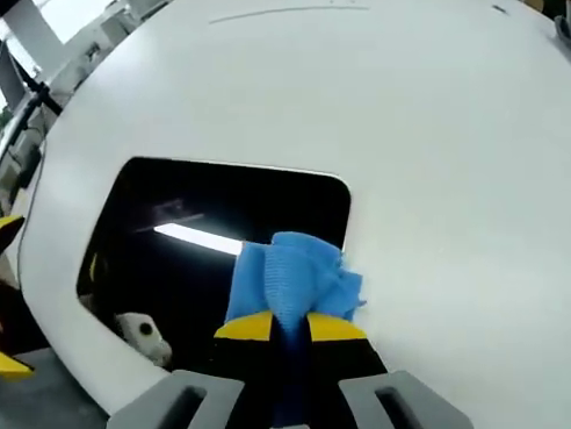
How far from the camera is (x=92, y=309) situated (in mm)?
157

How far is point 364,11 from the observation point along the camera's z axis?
0.26 meters

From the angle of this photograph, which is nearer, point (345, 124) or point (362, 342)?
point (362, 342)

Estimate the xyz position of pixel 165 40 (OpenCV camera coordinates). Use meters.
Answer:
(-0.250, -0.362, 0.368)

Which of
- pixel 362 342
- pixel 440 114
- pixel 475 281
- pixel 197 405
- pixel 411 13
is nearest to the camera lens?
pixel 197 405

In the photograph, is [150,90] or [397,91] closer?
[397,91]

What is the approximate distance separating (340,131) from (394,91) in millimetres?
72

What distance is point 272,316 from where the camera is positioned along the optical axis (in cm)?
10.1

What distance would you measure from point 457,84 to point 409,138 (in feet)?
0.36

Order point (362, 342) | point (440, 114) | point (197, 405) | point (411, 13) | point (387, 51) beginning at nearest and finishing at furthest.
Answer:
point (197, 405) → point (362, 342) → point (440, 114) → point (387, 51) → point (411, 13)

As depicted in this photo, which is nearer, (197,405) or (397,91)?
(197,405)

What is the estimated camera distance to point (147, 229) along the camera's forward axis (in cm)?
17.4

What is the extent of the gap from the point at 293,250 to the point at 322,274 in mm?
19

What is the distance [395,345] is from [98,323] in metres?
0.23

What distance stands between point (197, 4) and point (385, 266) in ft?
2.49

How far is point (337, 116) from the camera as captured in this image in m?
0.18

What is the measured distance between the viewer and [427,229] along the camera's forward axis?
136 millimetres

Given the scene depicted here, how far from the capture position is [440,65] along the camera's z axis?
188 millimetres

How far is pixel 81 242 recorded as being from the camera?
0.639ft

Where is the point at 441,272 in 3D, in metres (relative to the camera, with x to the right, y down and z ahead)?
(0.094, 0.036, 0.124)

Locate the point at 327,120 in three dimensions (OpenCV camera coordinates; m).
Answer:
(0.034, -0.075, 0.184)

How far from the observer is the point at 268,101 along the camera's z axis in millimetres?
207

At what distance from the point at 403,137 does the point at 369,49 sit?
134 mm
